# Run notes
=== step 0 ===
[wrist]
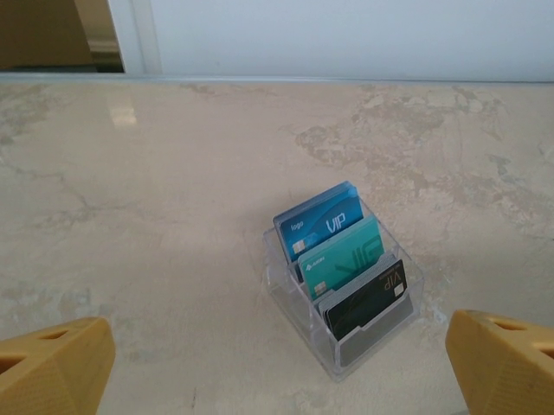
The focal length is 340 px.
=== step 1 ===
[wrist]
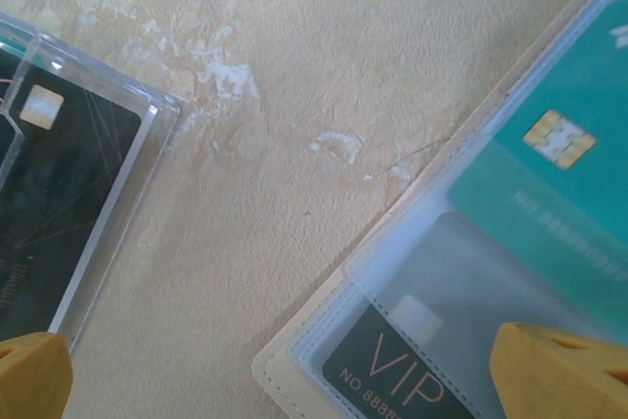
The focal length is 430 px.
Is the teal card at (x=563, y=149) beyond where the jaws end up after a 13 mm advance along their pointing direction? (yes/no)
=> yes
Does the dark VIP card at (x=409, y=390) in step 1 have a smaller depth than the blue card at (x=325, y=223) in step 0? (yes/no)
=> yes
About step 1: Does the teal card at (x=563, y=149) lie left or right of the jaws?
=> right
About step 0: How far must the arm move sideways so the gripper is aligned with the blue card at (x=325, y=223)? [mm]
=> 42 mm to the right
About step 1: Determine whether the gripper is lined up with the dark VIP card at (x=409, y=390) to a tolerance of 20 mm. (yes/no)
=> no
